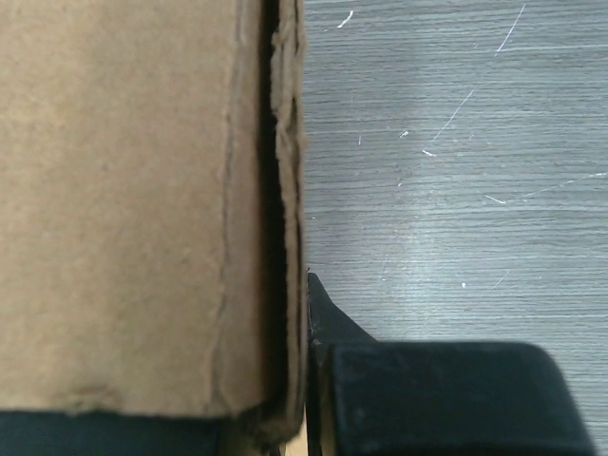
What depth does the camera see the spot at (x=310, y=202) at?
It's 22.0cm away.
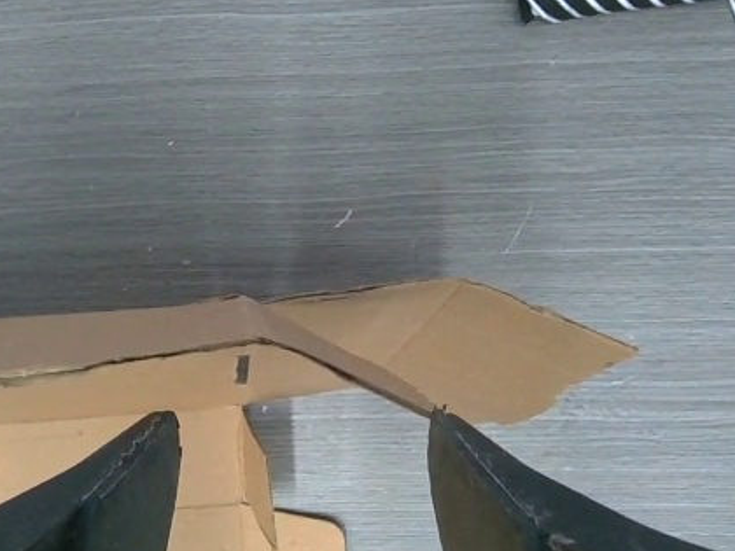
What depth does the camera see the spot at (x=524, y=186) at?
It's 37.5cm away.
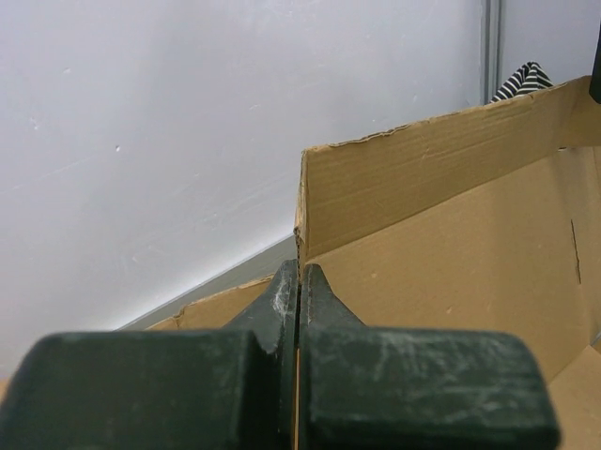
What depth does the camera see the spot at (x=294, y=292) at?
It's 10.9cm away.
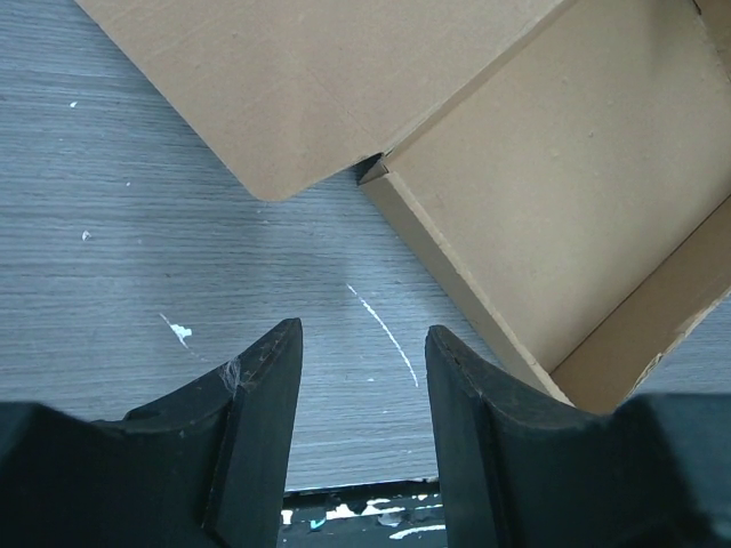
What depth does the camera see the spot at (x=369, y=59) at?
It's 19.5cm away.
